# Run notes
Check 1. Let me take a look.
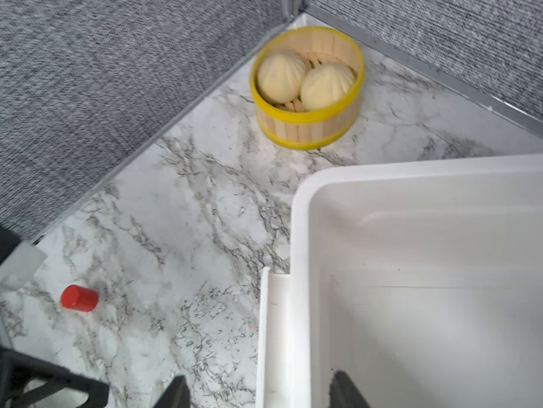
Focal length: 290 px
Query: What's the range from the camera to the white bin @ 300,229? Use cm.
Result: 21.3 centimetres.
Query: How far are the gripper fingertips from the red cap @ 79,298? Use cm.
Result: 37.2 centimetres.
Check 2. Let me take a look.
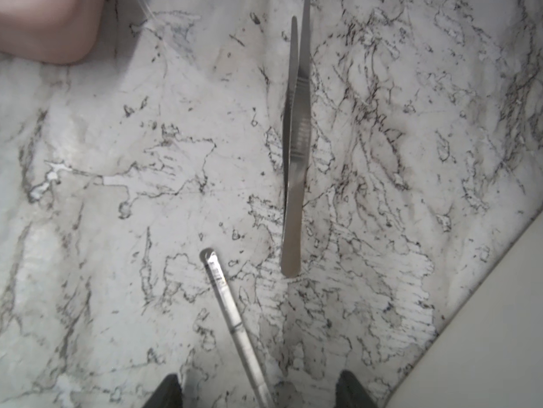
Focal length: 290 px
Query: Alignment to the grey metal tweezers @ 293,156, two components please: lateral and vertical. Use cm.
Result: Right 2.0 centimetres and up 5.4 centimetres.
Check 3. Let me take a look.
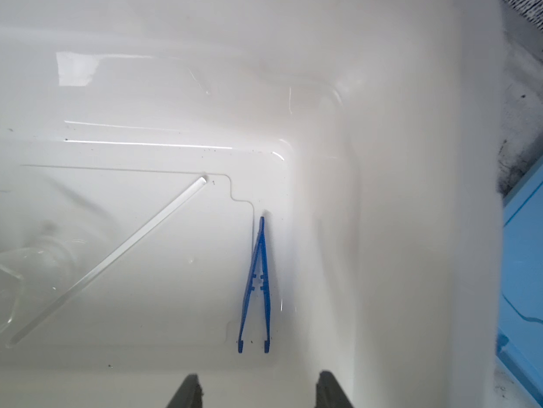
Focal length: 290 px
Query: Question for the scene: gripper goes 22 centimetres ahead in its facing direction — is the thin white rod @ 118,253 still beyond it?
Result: No.
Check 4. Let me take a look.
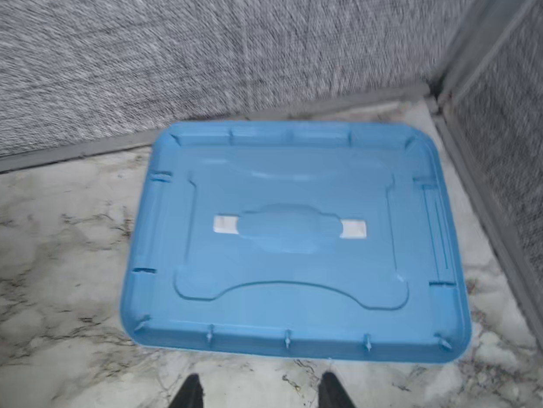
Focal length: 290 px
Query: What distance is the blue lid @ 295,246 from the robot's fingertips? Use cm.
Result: 22.9 centimetres.
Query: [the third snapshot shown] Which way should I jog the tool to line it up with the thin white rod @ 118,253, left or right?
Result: Left.
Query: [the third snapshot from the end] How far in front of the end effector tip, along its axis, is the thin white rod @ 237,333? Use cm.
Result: 2.4 centimetres.
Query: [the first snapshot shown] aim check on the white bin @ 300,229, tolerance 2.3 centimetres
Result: No.
